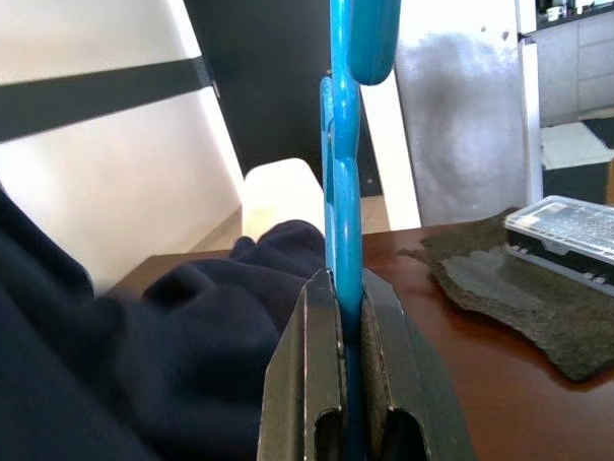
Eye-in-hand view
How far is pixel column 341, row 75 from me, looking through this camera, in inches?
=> approx. 3.6 in
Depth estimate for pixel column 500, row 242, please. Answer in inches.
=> approx. 20.4 in
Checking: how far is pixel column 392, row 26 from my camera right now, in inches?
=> approx. 3.2 in
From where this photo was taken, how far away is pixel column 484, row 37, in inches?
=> approx. 51.7 in
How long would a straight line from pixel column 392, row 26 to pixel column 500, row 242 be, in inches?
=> approx. 19.6 in
